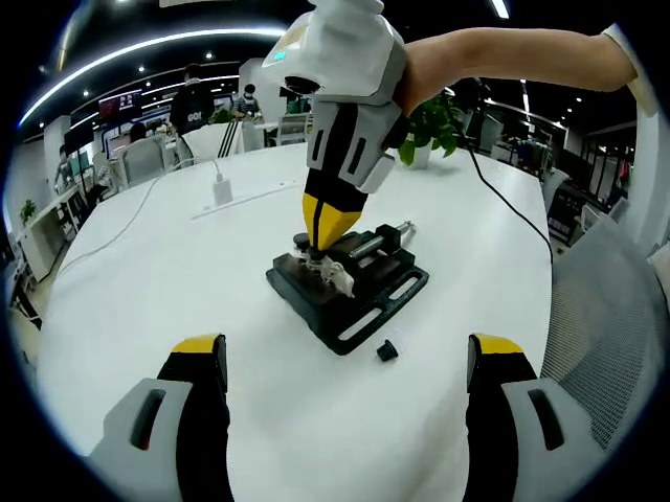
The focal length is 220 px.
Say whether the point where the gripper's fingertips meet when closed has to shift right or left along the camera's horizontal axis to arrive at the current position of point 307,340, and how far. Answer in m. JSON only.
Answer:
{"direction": "left", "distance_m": 0.035}

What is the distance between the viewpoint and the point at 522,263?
295 millimetres

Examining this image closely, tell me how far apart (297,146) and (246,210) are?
2.538ft

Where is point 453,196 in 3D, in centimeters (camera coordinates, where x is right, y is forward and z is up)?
(30.0, 53.5, 13.2)

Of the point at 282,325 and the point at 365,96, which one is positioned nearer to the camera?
the point at 365,96

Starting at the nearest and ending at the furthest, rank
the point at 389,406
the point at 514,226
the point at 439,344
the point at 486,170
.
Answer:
the point at 389,406
the point at 439,344
the point at 514,226
the point at 486,170

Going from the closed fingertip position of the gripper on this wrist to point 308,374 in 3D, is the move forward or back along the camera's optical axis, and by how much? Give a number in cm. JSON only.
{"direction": "forward", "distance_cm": 4.4}

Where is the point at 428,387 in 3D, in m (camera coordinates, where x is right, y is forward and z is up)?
(0.072, 0.148, -0.119)

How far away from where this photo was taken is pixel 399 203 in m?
0.459

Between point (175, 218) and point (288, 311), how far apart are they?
371mm

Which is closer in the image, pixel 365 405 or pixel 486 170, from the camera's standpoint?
pixel 365 405

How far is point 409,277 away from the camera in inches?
10.32

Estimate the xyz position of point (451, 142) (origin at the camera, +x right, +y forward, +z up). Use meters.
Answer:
(0.386, 0.656, 0.362)

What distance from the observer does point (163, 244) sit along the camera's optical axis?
0.299 meters

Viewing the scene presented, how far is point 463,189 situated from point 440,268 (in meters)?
0.442

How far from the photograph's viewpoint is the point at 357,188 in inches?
5.92

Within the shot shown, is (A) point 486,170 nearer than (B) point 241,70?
Yes

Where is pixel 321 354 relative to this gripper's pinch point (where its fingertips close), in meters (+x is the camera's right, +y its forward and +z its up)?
(-0.021, 0.061, -0.036)

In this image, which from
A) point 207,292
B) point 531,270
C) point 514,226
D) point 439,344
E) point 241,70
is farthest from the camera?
point 241,70

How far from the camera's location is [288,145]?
1.077m

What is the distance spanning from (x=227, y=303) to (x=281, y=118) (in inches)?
121.02

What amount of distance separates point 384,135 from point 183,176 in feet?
2.822

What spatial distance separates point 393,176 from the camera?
0.642m

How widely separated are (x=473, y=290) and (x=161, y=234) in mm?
528

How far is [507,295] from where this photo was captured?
234 millimetres

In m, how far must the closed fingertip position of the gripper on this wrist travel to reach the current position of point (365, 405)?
0.070

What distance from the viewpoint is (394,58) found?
9.5 cm
